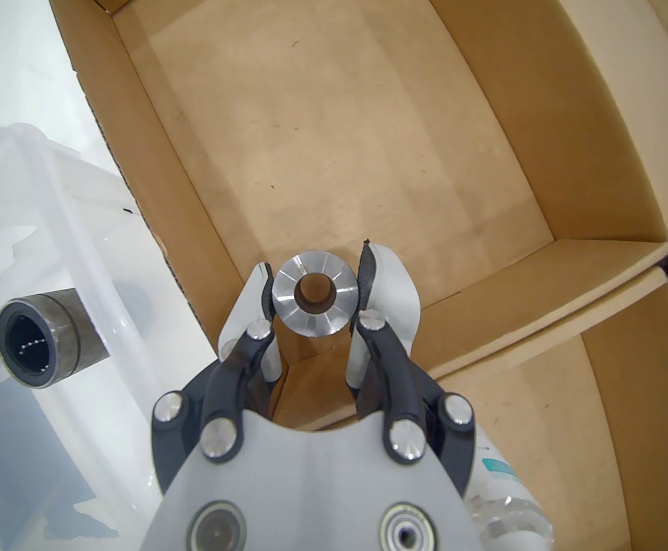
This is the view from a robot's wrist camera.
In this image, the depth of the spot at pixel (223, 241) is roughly 172mm.
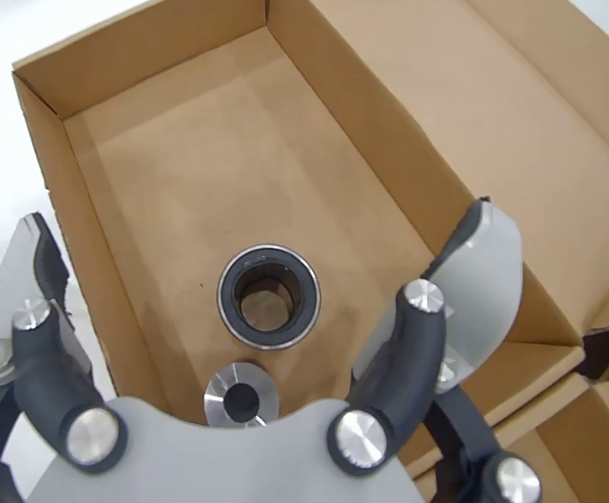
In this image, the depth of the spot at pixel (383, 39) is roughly 236mm.
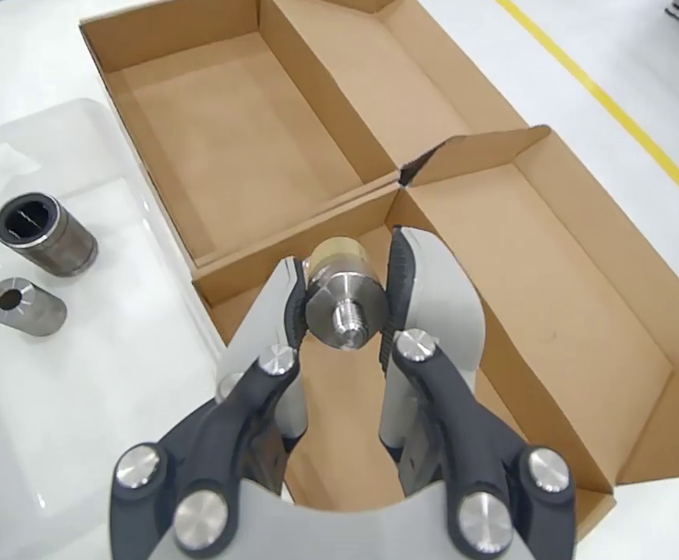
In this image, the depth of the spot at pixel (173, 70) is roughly 454mm.
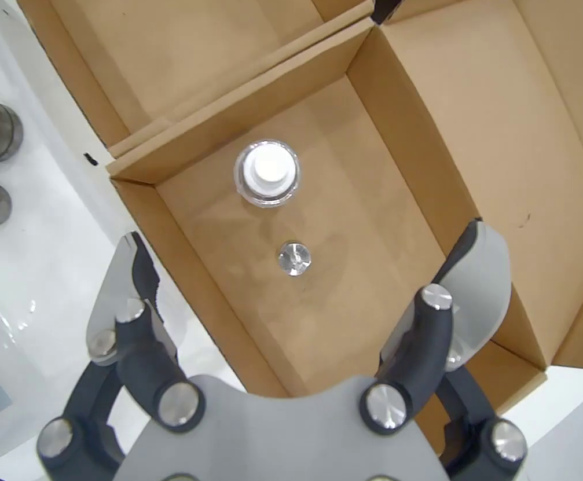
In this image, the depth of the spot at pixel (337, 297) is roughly 268mm.
